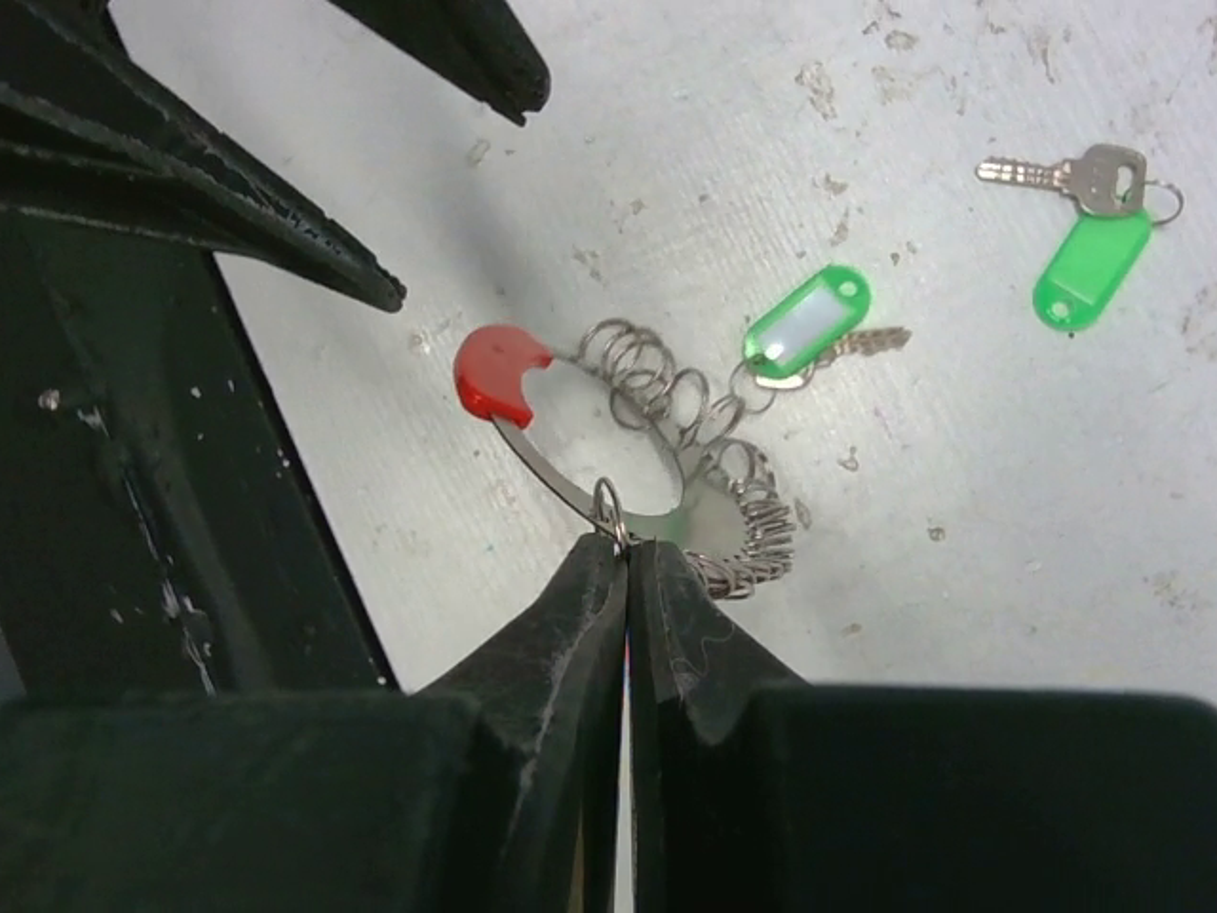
Operator: To move the view from the green tag @ (809, 318) over to the keys @ (1071, 175), should the camera pan left or right?
Robot: right
Operator: If the keys @ (1071, 175) were nudged slightly rightward in the image, would it get farther sideways from the green tag @ (809, 318)?
Robot: yes
